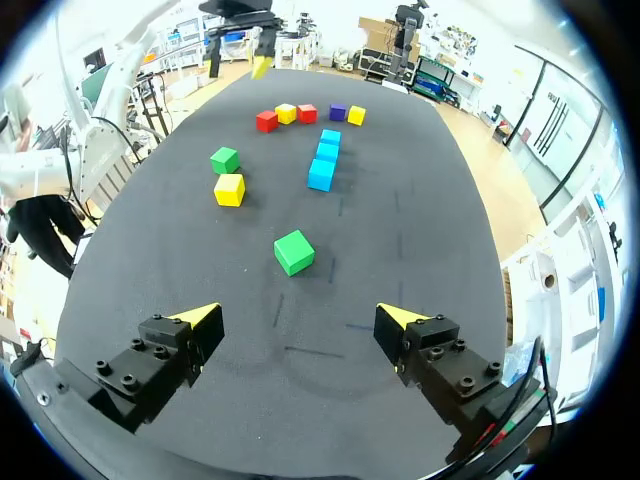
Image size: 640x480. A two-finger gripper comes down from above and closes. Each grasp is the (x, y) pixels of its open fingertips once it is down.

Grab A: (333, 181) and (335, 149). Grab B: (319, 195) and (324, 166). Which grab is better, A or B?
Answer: B

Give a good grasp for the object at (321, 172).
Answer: [[302, 175], [338, 184]]

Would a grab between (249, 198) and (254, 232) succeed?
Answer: No

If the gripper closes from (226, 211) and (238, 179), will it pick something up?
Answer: Yes

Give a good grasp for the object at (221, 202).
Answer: [[231, 215], [247, 177]]

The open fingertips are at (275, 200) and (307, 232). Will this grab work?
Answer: No

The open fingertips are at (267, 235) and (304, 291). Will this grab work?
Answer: Yes

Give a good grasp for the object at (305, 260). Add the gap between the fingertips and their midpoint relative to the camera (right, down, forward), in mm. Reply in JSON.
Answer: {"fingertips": [[272, 269], [313, 245]], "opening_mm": 52, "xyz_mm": [-13, 26, 225]}

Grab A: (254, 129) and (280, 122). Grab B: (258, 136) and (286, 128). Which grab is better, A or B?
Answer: A

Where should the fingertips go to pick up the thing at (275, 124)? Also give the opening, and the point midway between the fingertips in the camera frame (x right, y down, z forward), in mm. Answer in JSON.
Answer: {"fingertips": [[255, 120], [279, 130]], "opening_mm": 65, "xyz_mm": [-73, -204, 359]}

